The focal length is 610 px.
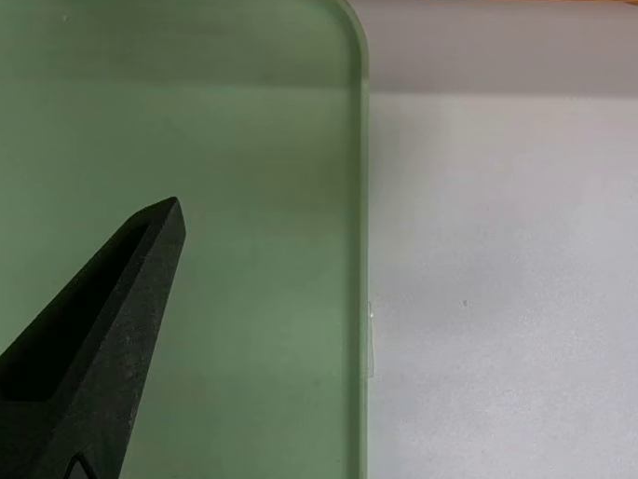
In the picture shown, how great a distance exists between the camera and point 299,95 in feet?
0.814

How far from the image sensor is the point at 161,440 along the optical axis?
244 mm

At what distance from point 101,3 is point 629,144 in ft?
0.744

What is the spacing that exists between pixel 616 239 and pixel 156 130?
0.645ft

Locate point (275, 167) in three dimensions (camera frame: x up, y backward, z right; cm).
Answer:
(2.9, -24.7, -1.7)

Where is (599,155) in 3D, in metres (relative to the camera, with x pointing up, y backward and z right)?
(0.036, -0.251, 0.120)

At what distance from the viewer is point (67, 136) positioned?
0.247m

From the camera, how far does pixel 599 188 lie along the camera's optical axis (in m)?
0.250

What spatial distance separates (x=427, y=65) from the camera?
252mm

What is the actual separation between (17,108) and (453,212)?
7.08 inches

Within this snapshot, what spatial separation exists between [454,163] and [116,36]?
0.146 metres

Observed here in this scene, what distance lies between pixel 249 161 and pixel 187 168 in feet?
0.081

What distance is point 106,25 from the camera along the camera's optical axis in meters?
0.248

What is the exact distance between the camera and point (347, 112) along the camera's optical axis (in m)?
0.248

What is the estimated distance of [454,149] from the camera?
0.823ft

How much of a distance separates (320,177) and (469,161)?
6.3 centimetres

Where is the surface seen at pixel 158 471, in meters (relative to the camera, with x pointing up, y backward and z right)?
(-0.092, -0.244, -0.063)

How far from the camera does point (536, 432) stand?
0.810 feet
